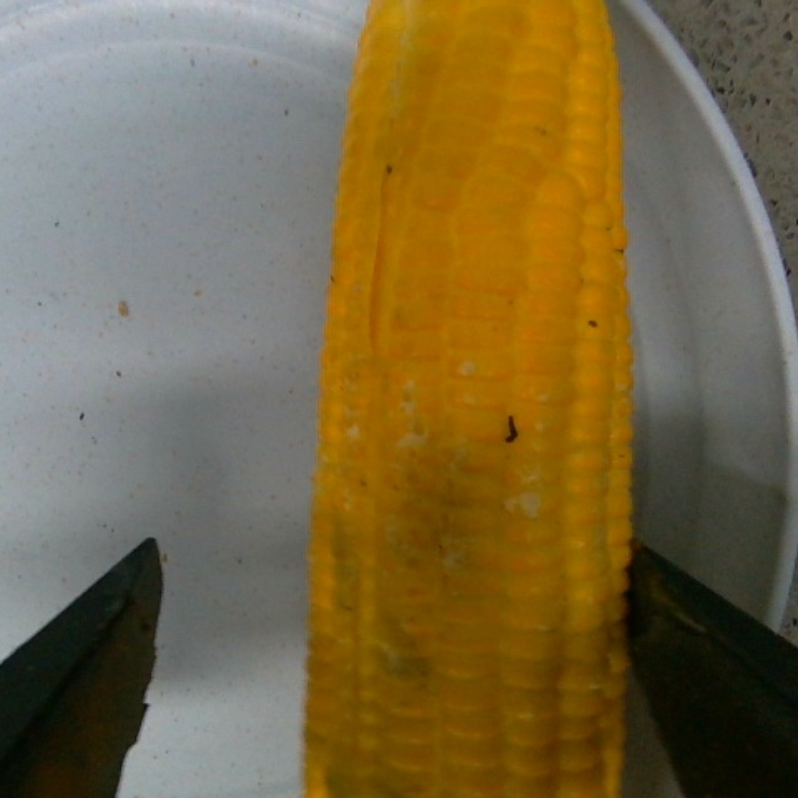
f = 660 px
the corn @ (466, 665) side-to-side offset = 0.011 m to the right
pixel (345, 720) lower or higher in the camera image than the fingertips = lower
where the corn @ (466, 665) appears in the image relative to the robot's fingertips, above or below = below
